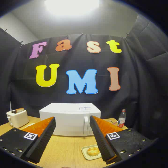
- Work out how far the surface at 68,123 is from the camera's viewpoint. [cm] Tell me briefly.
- Approximately 41.6 cm.
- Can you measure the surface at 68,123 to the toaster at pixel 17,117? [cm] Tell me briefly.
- Estimated: 45.3 cm.
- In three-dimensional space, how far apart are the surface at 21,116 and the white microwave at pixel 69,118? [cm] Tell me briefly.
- The distance is about 46.2 cm.
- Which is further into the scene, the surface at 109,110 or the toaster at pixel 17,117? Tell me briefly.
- The surface at 109,110 is the farther one.
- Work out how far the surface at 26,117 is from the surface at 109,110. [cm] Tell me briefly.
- The distance is about 87.6 cm.
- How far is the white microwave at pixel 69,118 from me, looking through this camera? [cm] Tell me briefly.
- Close to 41.8 cm.
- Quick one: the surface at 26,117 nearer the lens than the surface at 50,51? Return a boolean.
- True
